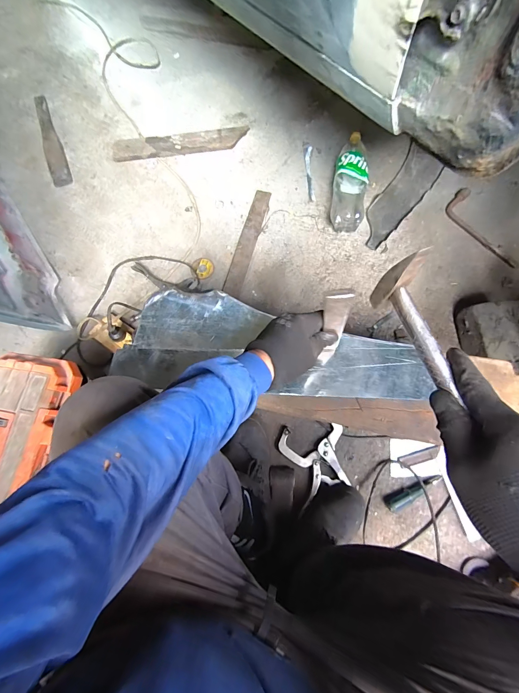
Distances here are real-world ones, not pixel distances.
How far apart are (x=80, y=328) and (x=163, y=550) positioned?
0.699 m

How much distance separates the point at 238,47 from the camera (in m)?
1.168

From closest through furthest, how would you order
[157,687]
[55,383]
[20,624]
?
[20,624]
[157,687]
[55,383]

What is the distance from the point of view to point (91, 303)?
0.873 m

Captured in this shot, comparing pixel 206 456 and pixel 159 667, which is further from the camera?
pixel 206 456

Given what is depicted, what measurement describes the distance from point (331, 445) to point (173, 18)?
172.3cm

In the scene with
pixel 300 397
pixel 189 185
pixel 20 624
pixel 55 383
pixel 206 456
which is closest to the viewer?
pixel 20 624

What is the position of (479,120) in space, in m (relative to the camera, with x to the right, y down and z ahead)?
(0.277, -0.284, 0.377)

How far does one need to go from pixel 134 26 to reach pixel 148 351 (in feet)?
4.896

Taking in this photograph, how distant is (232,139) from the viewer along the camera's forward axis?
102.1cm

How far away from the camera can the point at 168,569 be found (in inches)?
13.90

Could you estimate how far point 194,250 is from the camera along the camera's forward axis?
0.921m

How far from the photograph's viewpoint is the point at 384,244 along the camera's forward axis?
91.0 cm

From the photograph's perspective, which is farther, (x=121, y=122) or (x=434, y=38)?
(x=121, y=122)

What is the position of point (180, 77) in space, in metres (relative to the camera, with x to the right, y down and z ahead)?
(-0.295, -1.006, 1.121)

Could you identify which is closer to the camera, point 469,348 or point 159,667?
point 159,667

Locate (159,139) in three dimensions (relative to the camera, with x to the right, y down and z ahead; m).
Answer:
(-0.339, -0.704, 1.020)

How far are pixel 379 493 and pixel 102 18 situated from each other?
2.009m

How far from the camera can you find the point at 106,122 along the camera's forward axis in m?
1.088

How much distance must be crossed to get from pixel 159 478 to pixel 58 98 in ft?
4.864

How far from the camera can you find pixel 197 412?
0.329 meters

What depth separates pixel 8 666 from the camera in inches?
6.45

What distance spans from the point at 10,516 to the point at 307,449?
64.1cm
